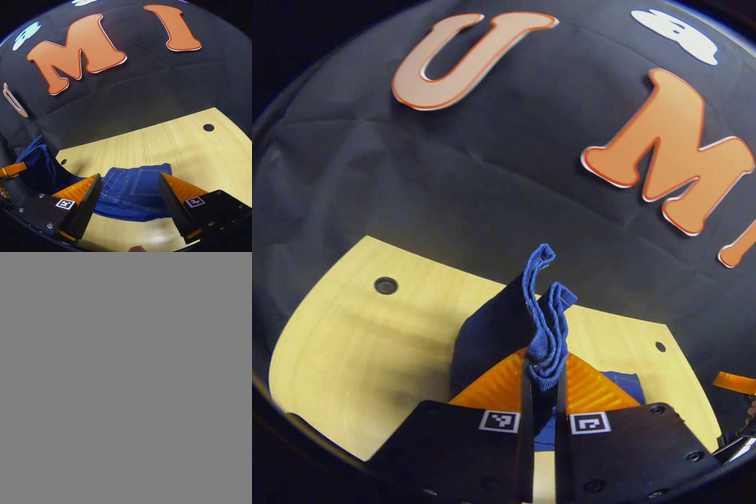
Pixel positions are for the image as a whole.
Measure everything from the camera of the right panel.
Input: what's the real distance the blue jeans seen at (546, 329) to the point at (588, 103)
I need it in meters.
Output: 0.377 m.
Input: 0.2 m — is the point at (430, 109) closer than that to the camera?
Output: No.
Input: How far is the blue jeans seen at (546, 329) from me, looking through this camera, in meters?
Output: 0.131 m.
